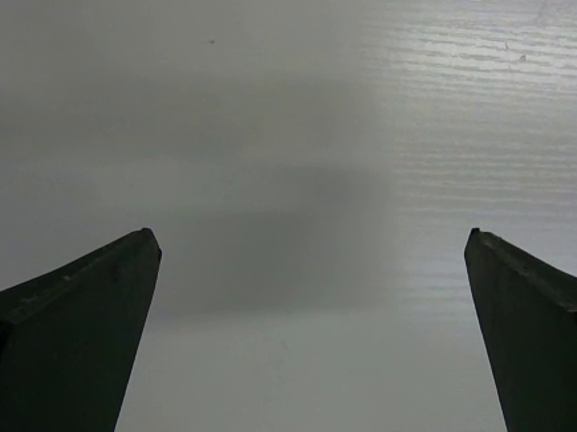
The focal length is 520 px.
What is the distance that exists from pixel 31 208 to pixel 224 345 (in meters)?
0.10

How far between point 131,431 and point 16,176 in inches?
4.81

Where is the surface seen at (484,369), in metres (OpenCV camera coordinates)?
(0.089, 0.069, 0.232)

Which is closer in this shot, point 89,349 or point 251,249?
point 89,349

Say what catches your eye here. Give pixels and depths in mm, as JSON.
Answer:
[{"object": "table", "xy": [301, 20], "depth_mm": 185}]

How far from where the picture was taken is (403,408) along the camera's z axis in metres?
0.24

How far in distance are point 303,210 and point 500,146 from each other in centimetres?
8.3

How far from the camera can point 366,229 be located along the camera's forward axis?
21.1cm

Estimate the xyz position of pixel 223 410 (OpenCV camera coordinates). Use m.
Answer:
(-0.028, 0.086, 0.240)

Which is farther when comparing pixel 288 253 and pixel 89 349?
pixel 288 253

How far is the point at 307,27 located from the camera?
18.6 centimetres

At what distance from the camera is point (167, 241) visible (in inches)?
8.43

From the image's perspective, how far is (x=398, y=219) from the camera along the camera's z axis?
0.21 metres

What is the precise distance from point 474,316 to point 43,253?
0.593 ft

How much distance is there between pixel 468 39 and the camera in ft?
0.61

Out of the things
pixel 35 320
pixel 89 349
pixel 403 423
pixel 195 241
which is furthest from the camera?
pixel 403 423

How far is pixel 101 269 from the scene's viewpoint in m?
0.12

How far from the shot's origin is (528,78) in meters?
0.19
